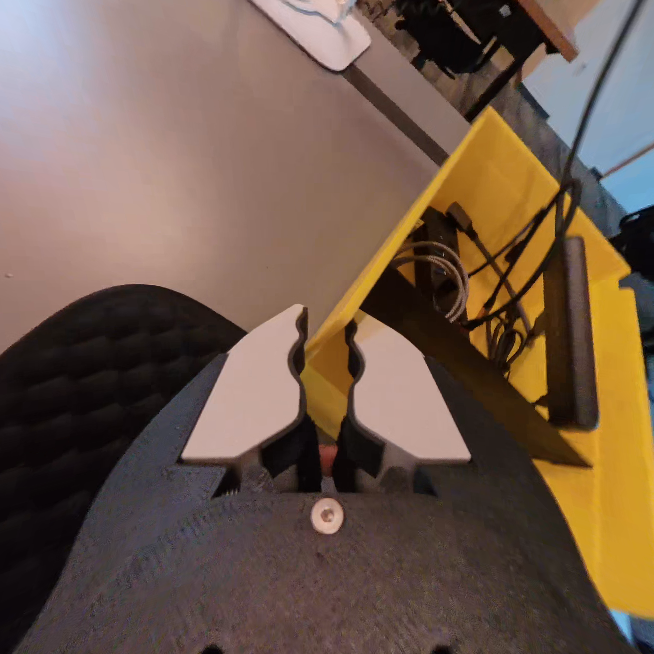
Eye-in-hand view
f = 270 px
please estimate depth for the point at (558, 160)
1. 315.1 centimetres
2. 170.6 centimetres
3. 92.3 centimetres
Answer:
1
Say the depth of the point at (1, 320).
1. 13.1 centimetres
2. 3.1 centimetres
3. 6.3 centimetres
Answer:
1
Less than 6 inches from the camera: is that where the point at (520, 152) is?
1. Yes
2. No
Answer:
2
